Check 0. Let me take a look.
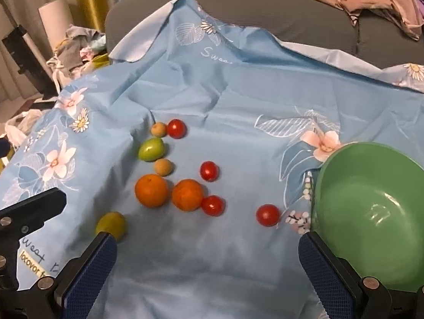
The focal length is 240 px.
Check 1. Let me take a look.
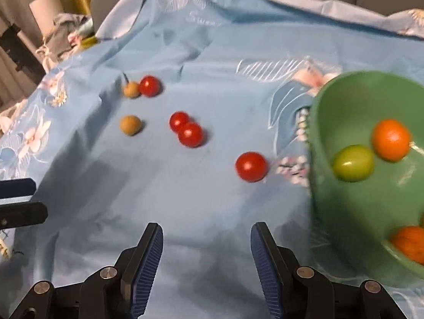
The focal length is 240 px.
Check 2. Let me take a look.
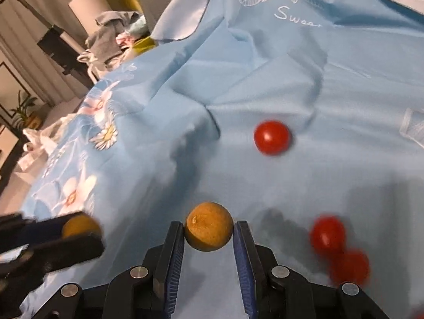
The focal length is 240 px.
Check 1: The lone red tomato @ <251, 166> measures 0.030m across.
